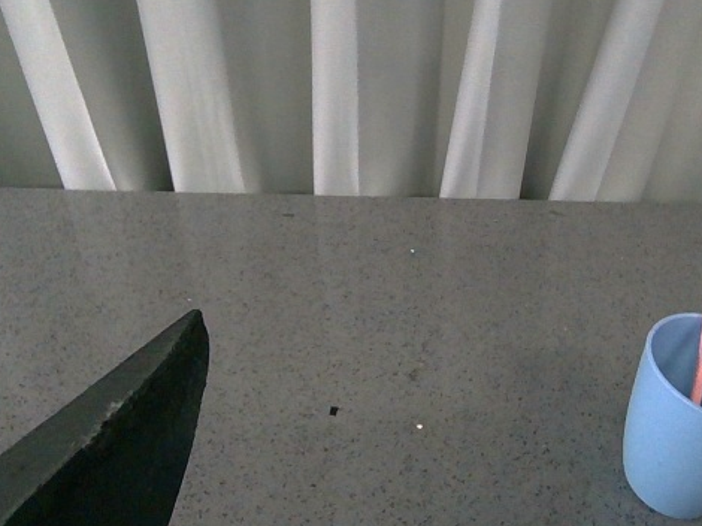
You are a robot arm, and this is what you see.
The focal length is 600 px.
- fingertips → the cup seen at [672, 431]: 257 mm
